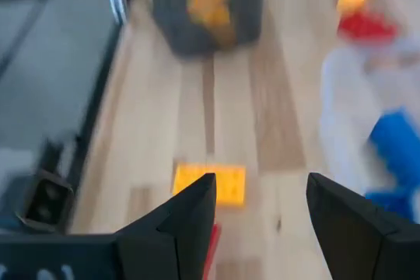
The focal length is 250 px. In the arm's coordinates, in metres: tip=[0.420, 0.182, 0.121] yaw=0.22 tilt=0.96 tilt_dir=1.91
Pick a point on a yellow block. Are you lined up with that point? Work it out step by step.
Yellow block: pixel (231, 186)
Going straight down, the gripper lands at: (273, 243)
Error right in the image ≈ -0.032 m
Error up in the image ≈ 0.044 m
Image right, in the arm's axes = (cos(yaw), sin(yaw)) = (cos(0.22), sin(0.22)) = (0.976, 0.218)
Image up, in the arm's axes = (-sin(yaw), cos(yaw)) = (-0.218, 0.976)
Move = error right × image right + error up × image up = -0.032 × (0.976, 0.218) + 0.044 × (-0.218, 0.976) = (-0.041, 0.036) m
New position = tip + move = (0.420, 0.182) + (-0.041, 0.036) = (0.379, 0.218) m
Length of the move = √((-0.041)² + 0.036²) = 0.055 m
Lined up (within 0.02 m)? 0.055 ≥ 0.02, so no
